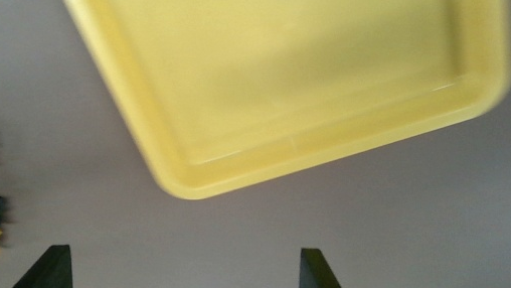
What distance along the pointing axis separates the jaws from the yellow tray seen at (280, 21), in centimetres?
19.9 centimetres along the approach axis.
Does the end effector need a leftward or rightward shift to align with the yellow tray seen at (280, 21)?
Right, that's it.
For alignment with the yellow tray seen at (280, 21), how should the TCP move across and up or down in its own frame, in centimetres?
Shift 7.1 centimetres to the right and 11.9 centimetres up.
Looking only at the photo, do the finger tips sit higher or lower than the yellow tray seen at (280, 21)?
The finger tips are lower in the photo.
